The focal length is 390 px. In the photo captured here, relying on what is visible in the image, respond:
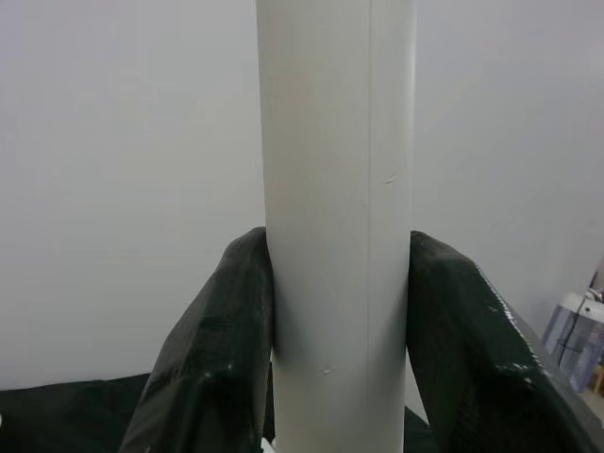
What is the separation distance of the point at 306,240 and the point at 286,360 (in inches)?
1.09

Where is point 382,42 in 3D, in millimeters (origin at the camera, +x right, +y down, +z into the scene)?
(14, -34, 70)

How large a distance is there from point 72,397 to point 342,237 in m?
0.522

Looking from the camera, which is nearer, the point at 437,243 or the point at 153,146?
the point at 437,243

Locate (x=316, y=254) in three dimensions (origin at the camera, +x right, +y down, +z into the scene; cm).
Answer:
(0.2, 0.5, 7.5)

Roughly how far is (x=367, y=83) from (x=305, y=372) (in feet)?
0.193

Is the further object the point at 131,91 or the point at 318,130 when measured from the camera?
the point at 131,91

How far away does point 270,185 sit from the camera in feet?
0.264

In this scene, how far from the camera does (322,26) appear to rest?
68mm

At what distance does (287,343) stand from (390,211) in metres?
0.035

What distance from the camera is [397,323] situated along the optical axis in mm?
80

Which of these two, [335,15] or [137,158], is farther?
[137,158]

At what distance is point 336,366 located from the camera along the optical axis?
0.078 meters

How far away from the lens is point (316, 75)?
0.229ft

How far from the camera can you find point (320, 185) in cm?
7.3

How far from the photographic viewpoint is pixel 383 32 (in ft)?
0.228

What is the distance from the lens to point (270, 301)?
7.9 centimetres

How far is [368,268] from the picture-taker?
0.075 meters

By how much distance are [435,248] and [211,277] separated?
4.5cm

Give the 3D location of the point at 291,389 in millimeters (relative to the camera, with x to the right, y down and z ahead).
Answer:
(-3, 36, 84)
